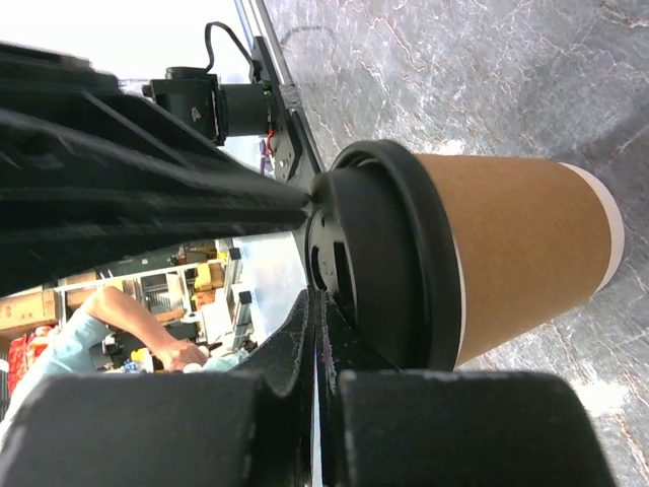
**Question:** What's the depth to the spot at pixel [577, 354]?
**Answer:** 17 centimeters

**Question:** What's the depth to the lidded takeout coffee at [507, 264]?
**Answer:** 11 centimeters

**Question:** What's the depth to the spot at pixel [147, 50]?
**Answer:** 72 centimeters

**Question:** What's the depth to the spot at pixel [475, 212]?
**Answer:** 11 centimeters

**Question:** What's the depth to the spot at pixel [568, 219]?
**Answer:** 13 centimeters

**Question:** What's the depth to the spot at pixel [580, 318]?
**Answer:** 17 centimeters

